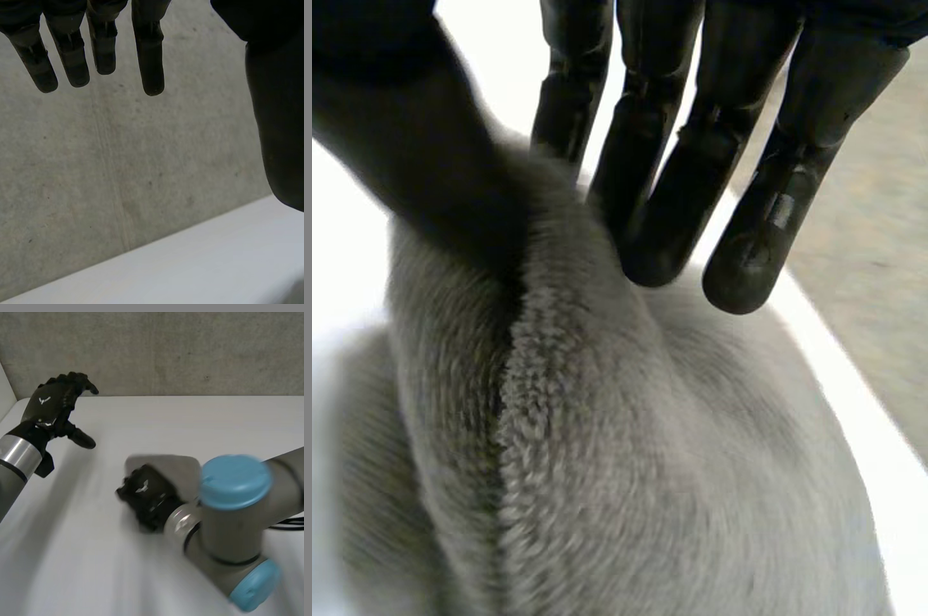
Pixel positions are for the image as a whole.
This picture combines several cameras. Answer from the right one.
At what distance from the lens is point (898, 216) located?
0.67 metres

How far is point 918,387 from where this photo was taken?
0.61 meters

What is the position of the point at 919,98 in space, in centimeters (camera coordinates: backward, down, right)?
(-67.9, -27.4, 38.9)

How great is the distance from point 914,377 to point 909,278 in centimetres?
12.2

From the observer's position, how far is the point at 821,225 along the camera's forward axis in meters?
0.74

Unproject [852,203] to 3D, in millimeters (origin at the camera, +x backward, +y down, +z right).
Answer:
(-712, -144, 318)

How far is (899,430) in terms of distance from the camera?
61.9cm

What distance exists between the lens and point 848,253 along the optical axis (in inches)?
27.72

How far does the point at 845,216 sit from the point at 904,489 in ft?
1.20

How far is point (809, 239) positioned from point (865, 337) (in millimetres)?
163

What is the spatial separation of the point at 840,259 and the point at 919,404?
210mm

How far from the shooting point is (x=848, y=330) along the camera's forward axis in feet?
2.24

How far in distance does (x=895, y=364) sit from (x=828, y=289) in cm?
13.0

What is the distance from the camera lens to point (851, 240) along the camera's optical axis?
0.70 m

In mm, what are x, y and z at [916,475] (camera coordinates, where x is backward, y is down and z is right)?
(-563, 180, 317)

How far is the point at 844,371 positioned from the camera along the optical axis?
0.63m

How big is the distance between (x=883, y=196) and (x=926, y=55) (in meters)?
0.19

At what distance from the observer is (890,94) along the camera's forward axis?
70.5 centimetres
